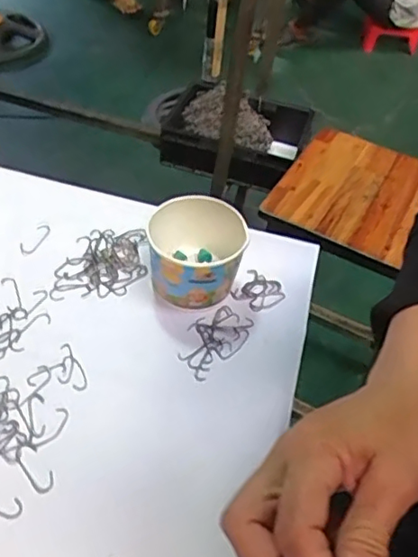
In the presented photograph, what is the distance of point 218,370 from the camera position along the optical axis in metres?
0.529

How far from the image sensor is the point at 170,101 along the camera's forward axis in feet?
8.285

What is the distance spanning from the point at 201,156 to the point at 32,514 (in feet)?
3.768

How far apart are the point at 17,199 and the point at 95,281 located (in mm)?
150

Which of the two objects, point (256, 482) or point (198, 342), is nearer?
point (256, 482)

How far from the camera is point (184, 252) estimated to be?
611 mm

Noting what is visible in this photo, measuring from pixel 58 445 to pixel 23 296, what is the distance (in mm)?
162

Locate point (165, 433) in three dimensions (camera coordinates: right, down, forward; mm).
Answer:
(-36, 127, 486)

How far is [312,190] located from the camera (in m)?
1.023

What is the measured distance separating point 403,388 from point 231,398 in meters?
0.248

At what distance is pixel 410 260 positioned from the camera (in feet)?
1.230

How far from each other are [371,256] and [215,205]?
41.9 centimetres

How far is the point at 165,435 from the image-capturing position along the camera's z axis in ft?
1.588

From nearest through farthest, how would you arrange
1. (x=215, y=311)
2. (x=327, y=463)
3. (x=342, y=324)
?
(x=327, y=463), (x=215, y=311), (x=342, y=324)

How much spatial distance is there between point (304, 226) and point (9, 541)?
670 millimetres

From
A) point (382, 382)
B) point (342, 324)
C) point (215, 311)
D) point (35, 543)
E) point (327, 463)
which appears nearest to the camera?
point (327, 463)

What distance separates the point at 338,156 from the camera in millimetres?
1106

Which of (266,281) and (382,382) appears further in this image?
(266,281)

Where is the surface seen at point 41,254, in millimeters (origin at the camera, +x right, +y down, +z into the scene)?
(-174, -25, 603)

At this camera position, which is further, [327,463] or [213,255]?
[213,255]

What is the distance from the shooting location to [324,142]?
43.86 inches

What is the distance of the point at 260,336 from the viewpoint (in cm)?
55.9

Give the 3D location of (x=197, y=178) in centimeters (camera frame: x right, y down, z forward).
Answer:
(-2.8, -25.2, 146.4)
